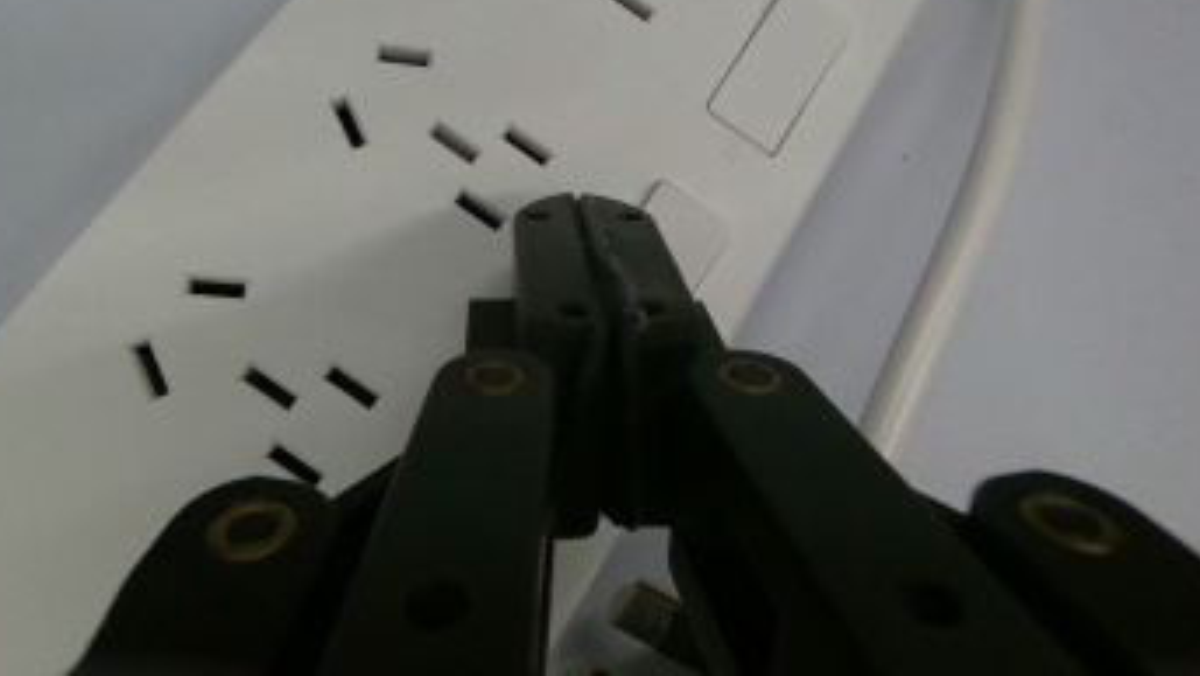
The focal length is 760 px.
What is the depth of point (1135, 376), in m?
0.153
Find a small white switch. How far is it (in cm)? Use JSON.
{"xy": [690, 222], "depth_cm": 11.8}
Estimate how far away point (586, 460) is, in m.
0.081
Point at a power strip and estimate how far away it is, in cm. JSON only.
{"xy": [309, 187], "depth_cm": 11.0}
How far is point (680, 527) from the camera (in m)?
0.079
